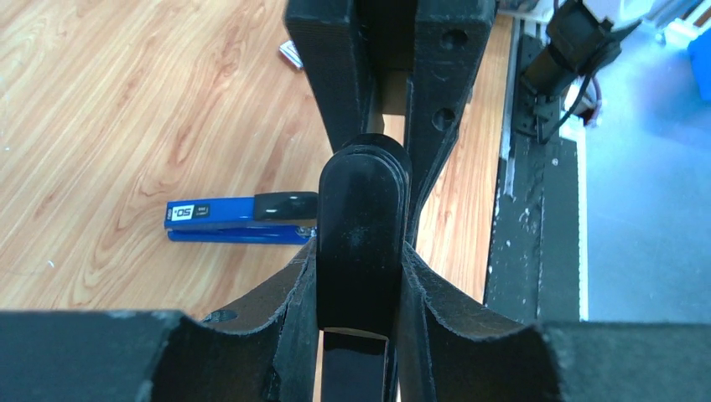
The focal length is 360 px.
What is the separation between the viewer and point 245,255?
0.358 metres

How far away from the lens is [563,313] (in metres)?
0.410

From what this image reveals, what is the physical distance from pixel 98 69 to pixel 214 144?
15.3 cm

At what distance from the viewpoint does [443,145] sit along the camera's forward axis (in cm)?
14.3

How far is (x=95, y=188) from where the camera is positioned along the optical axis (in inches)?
13.65

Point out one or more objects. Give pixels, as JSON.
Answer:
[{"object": "tiny white box", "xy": [291, 54]}]

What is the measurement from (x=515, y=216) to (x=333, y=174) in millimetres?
392

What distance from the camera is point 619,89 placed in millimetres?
596

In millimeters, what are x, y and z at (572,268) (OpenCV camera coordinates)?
(255, 78, 437)

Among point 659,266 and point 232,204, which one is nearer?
point 232,204

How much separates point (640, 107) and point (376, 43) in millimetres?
650

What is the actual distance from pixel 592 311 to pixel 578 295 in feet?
0.079

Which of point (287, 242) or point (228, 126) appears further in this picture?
point (228, 126)

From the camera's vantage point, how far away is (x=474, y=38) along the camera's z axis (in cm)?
10.8

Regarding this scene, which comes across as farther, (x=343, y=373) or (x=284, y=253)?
(x=284, y=253)

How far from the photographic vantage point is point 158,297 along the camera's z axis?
1.065ft

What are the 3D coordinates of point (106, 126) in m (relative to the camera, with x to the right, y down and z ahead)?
(-0.265, -0.081, 0.372)

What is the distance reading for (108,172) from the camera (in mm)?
355
